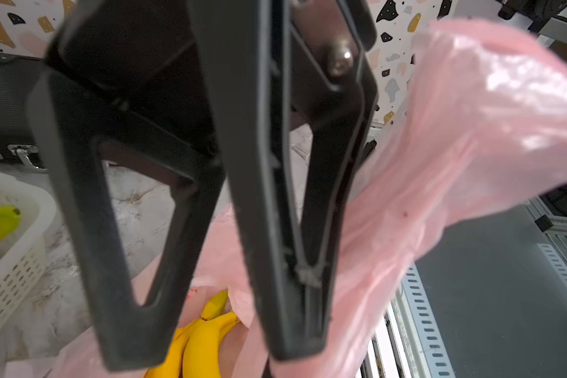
(1) If someone accidentally deleted half the image and the part of the pink plastic bag @ 550,126 survived, which half went, left or right?
A: right
B: left
Solution: B
(2) Suppose the left side of the image were blacked out. Would the part of the pink plastic bag @ 550,126 be hidden?
A: no
B: yes
Solution: A
